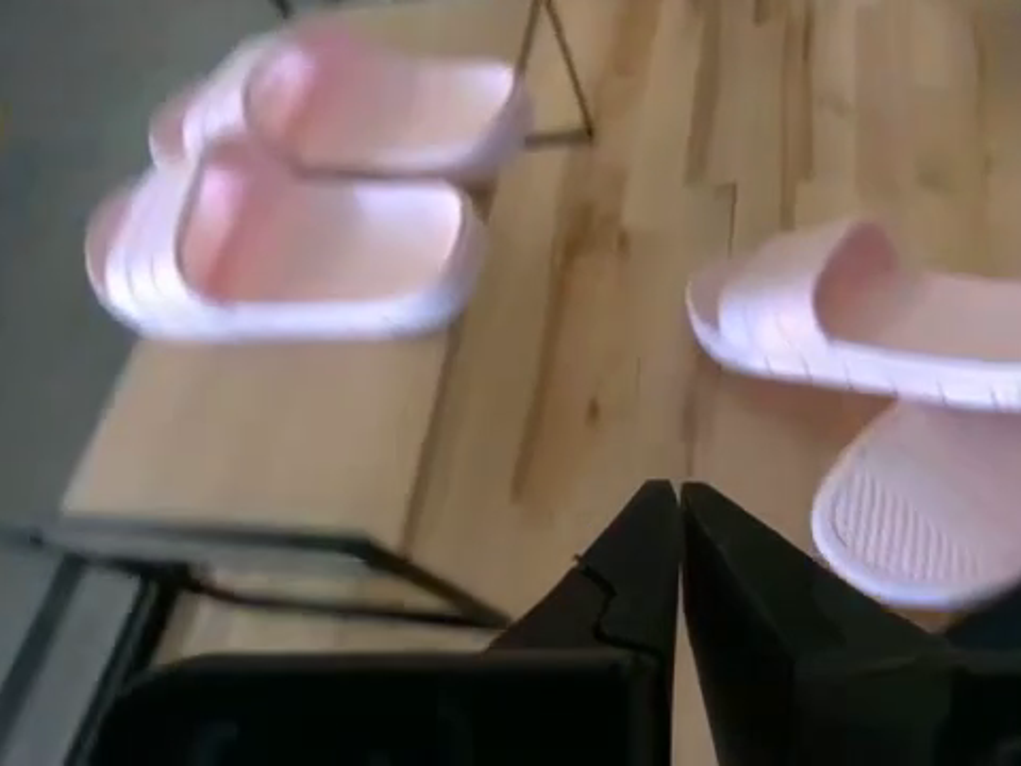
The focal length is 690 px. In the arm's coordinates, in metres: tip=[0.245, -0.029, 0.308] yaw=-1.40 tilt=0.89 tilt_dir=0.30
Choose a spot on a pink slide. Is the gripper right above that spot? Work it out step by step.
Pink slide: pixel (813, 315)
Spot straight below the gripper: (728, 713)
Error right in the picture ≈ 0.061 m
Error up in the picture ≈ 0.179 m
Picture right, in the arm's axes = (cos(yaw), sin(yaw)) = (cos(-1.40), sin(-1.40)) = (0.170, -0.985)
Picture up, in the arm's axes = (-sin(yaw), cos(yaw)) = (0.985, 0.170)
Move = error right × picture right + error up × picture up = 0.061 × (0.170, -0.985) + 0.179 × (0.985, 0.170) = (0.187, -0.030) m
Goal = tip + move = (0.245, -0.029) + (0.187, -0.030) = (0.432, -0.059) m
Length of the move = √(0.187² + (-0.030)²) = 0.189 m
Lined up (within 0.02 m)? 0.189 ≥ 0.02, so no
